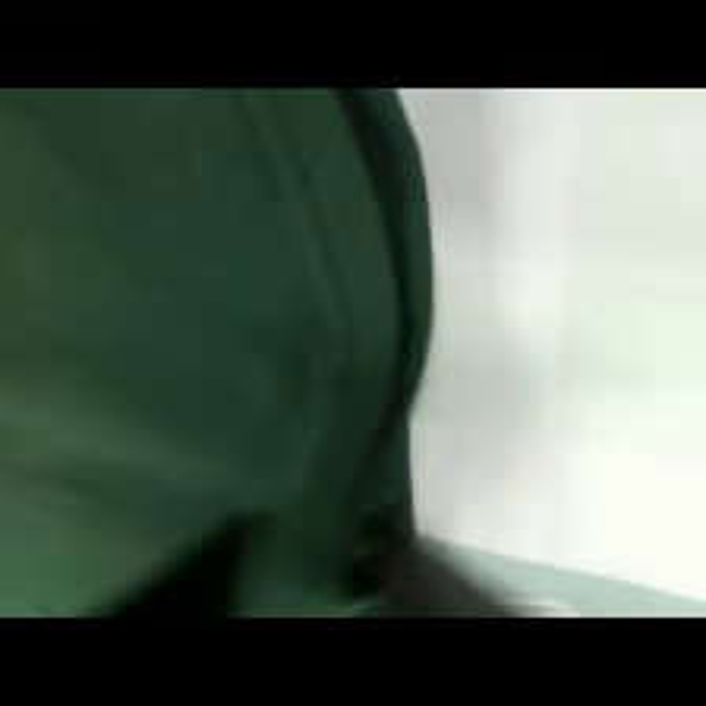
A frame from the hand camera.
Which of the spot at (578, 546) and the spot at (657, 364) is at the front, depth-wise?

the spot at (657, 364)

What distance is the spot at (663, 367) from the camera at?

15.4 centimeters

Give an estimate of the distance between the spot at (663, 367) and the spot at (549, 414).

2.9 centimeters

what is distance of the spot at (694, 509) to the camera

17.4 centimeters

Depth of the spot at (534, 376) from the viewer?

16.9 centimeters

